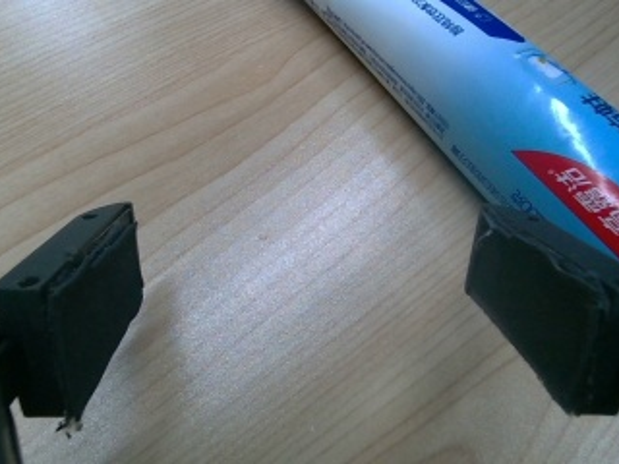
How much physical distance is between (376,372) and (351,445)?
0.063 ft

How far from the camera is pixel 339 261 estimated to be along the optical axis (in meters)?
0.124

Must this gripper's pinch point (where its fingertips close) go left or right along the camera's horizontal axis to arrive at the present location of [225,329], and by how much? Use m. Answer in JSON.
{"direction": "left", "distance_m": 0.024}

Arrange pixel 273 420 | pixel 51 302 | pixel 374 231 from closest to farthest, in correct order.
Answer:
pixel 51 302
pixel 273 420
pixel 374 231

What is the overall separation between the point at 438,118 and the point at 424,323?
0.202 feet

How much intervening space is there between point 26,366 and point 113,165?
0.262ft

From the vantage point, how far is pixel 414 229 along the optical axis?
132 mm

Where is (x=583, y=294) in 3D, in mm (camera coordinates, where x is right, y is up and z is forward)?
(42, -10, 67)

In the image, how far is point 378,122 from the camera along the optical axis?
0.489ft

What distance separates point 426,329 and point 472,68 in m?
0.075

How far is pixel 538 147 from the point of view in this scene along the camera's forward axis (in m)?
0.112

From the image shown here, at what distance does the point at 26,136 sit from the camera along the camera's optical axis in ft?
0.429

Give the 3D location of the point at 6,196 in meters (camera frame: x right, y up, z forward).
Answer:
(-0.092, 0.011, 0.121)

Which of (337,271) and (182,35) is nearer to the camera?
(337,271)

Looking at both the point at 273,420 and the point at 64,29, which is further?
the point at 64,29

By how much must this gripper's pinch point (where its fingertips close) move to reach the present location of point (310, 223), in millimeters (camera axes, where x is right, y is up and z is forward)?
(-1, 5, 17)

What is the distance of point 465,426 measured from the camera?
10.9 centimetres

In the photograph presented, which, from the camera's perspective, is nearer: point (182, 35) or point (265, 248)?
point (265, 248)

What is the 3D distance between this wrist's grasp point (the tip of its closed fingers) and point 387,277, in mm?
27

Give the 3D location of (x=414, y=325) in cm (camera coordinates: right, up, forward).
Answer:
(2.9, -2.6, 11.9)

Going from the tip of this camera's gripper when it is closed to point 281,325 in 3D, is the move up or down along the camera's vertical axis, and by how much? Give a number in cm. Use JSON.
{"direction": "down", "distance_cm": 2.4}

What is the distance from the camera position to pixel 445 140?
133 mm

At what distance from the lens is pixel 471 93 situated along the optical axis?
0.398ft

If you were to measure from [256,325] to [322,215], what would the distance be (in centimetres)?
3.9

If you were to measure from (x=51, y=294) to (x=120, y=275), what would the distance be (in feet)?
0.074

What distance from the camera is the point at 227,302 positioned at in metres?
0.115

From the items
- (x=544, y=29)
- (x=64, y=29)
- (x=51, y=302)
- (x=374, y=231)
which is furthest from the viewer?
(x=544, y=29)
